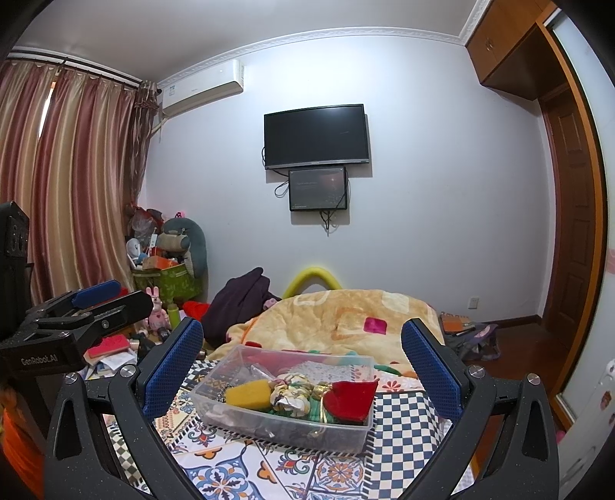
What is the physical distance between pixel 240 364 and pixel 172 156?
6.966 ft

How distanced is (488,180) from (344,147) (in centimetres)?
112.9

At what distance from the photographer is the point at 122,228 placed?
1.659 meters

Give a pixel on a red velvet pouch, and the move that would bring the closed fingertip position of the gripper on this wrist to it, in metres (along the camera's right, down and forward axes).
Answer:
(348, 398), offset (0.062, 0.153, 0.142)

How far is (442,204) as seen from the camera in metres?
1.432

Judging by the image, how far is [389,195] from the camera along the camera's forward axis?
151.6 centimetres

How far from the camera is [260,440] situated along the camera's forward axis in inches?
10.75

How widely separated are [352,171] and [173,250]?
150.5 cm

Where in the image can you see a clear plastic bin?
(215,414)

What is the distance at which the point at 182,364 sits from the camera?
89 mm

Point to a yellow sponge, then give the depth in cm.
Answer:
[248,393], 28.4 cm

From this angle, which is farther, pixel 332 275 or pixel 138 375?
pixel 332 275

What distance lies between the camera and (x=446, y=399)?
66 mm

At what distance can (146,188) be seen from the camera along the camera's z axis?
6.503ft

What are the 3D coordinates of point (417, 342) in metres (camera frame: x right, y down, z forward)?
(0.055, 0.040, 0.096)

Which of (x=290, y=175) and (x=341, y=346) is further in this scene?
(x=290, y=175)

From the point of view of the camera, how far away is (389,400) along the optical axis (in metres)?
0.334

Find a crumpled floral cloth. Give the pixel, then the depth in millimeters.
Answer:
(290, 392), 266 millimeters

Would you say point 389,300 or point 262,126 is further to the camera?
point 262,126

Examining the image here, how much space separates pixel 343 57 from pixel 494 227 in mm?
1751

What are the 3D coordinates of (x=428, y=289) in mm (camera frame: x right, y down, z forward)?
(941, 253, 1563)

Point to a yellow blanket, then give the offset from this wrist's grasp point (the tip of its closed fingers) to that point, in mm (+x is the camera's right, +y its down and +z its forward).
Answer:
[346,319], offset (169, 201, 720)
